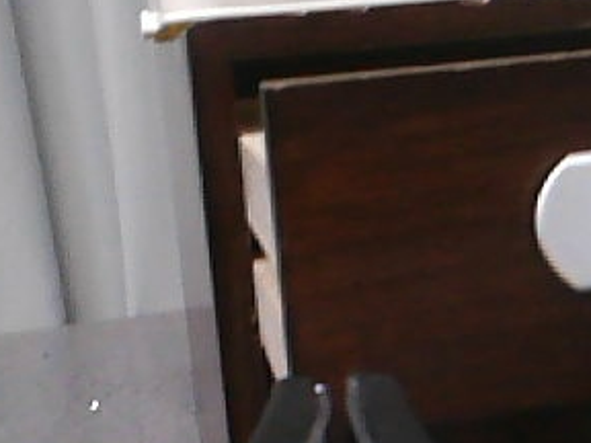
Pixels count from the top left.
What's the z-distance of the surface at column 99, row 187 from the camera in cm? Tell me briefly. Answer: Roughly 85.5 cm.
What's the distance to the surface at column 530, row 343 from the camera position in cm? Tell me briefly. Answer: It's roughly 22.4 cm from the lens.
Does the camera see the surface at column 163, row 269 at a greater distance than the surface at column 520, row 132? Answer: yes
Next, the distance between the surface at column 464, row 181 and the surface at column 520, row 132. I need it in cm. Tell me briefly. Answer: ~1.6 cm
